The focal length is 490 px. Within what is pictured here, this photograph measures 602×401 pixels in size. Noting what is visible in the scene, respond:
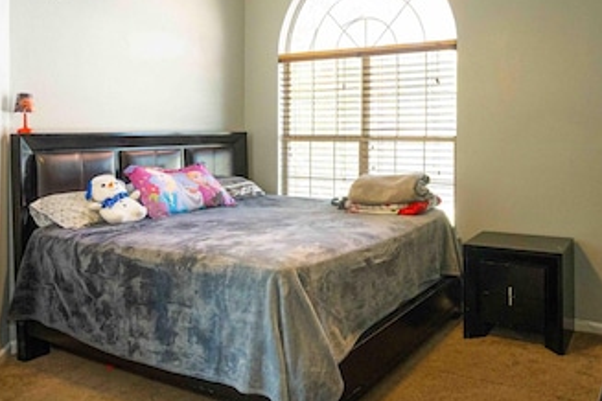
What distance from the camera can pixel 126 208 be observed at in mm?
3428

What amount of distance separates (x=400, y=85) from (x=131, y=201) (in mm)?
2200

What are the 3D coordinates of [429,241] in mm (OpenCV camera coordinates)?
(903, 273, 3347)

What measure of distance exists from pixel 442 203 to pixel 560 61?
144cm

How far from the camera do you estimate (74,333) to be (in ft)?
10.4

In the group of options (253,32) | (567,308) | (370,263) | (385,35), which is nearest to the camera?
(370,263)

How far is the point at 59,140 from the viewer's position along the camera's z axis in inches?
143

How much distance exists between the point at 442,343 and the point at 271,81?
2.89 meters

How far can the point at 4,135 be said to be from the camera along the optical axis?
344cm

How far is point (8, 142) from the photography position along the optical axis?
11.4 feet

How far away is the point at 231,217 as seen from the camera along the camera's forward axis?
354 centimetres

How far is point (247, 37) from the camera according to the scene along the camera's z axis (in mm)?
4965

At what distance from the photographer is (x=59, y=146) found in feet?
12.0

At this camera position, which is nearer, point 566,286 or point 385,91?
point 566,286

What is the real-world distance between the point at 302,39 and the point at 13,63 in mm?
2296

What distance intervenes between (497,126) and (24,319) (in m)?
3.33

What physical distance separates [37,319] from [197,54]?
2.41 metres

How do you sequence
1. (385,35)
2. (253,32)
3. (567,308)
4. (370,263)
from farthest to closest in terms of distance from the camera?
(253,32)
(385,35)
(567,308)
(370,263)

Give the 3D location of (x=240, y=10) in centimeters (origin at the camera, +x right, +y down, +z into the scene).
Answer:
(-57, -192, 491)

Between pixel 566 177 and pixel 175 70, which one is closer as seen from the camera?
pixel 566 177

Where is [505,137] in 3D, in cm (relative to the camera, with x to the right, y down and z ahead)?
(155, -48, 348)

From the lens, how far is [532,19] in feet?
10.6

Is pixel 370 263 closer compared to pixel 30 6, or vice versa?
pixel 370 263
